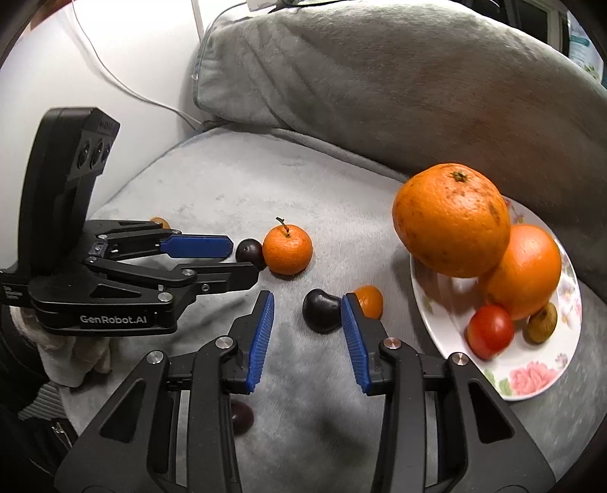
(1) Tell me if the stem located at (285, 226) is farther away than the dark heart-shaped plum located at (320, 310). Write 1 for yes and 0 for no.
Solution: 1
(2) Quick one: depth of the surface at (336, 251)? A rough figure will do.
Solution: 18 centimeters
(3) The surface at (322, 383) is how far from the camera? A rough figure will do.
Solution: 12 centimeters
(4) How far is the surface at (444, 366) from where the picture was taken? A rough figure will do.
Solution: 7 centimeters
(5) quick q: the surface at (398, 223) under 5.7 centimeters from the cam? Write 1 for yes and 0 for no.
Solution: 0
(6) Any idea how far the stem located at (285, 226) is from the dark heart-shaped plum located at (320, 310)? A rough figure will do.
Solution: 6 centimeters
